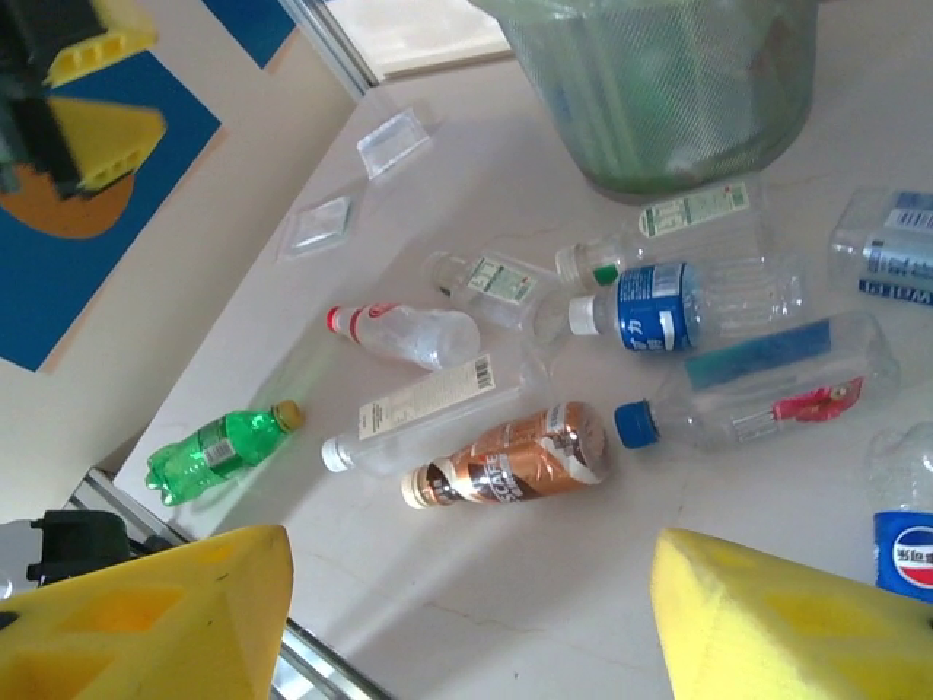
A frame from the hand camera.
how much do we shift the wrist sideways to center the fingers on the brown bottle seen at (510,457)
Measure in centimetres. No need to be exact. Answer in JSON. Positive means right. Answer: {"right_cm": 3}
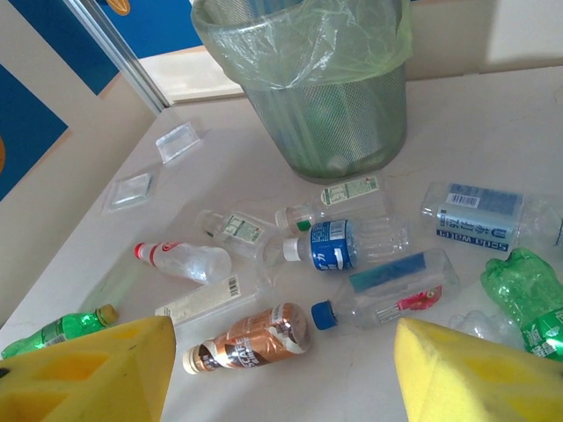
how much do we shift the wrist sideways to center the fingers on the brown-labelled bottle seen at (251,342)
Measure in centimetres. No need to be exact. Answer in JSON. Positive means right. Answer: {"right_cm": -4}
